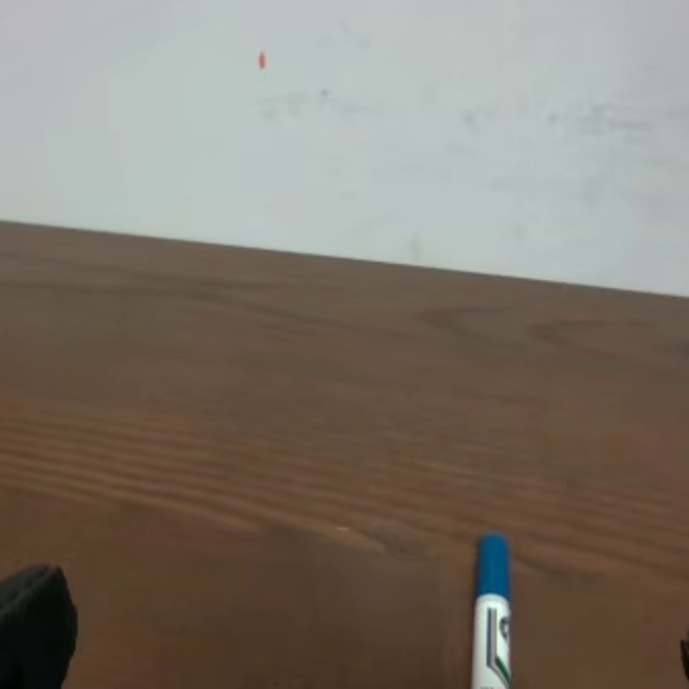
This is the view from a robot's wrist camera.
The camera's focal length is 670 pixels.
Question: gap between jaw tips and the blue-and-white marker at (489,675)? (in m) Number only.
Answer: 0.182

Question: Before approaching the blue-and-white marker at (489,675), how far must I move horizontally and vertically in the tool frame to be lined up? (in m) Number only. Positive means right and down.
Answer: 0.044, 0.142

